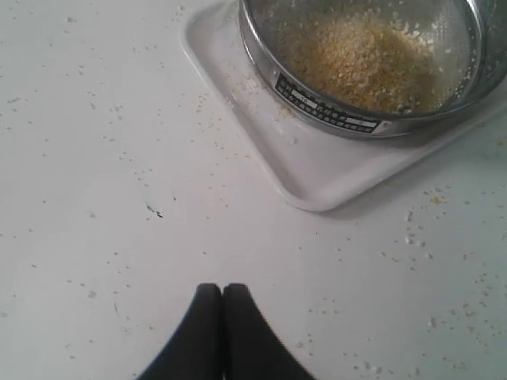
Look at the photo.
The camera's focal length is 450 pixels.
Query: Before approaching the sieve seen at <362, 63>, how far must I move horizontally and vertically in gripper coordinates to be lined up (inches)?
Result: 4.1 in to the right; 1.9 in up.
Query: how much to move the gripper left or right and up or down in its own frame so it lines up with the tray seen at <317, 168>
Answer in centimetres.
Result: 7.3 cm to the right; 2.2 cm down.
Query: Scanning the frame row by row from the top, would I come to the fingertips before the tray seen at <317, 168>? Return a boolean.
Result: False.
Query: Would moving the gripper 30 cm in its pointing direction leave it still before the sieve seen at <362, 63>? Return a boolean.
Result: False
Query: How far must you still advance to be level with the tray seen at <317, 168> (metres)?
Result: Approx. 0.211 m.
